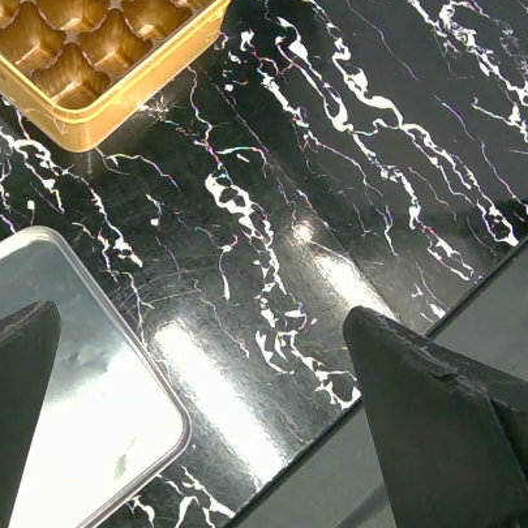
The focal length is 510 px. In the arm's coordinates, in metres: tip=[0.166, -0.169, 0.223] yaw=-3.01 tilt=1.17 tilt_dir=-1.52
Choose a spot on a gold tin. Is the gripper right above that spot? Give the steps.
Gold tin: pixel (46, 51)
Going straight down, the gripper lands at: (143, 367)
Error right in the picture ≈ -0.088 m
Error up in the picture ≈ 0.230 m
Picture right, in the arm's axes = (cos(yaw), sin(yaw)) = (cos(-3.01), sin(-3.01)) = (-0.991, -0.131)
Picture up, in the arm's axes = (-sin(yaw), cos(yaw)) = (0.131, -0.991)
Move = error right · picture right + error up · picture up = -0.088 · (-0.991, -0.131) + 0.230 · (0.131, -0.991) = (0.117, -0.216) m
Goal = tip + move = (0.166, -0.169) + (0.117, -0.216) = (0.283, -0.385) m
Length of the move = √(0.117² + (-0.216)²) = 0.246 m
Lined up (within 0.02 m)? 0.246 ≥ 0.02, so no
